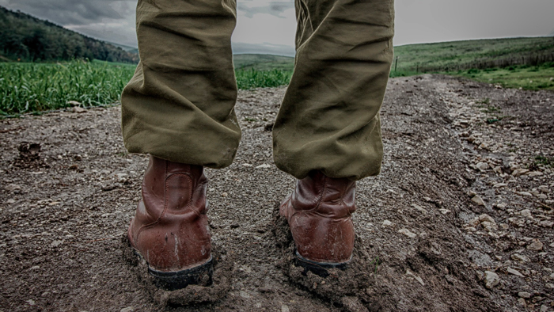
> What's the grasp width for the brown leather boot located at [173, 224]?
4.0 inches.
> How far away from the viewer does the brown leather boot located at [173, 224] sit?
23.0 inches.
